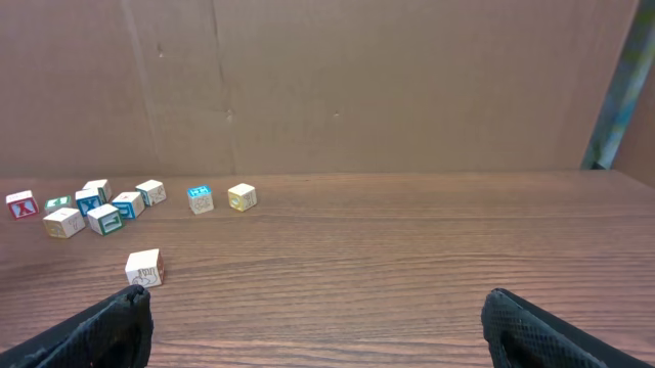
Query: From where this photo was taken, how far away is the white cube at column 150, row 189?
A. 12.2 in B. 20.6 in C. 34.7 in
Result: B.
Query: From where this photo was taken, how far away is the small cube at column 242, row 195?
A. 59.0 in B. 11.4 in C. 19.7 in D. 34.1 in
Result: C.
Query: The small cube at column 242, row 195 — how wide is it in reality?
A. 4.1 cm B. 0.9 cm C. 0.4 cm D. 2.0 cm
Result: A.
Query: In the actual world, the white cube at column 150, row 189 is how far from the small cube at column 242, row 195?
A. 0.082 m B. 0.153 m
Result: B.
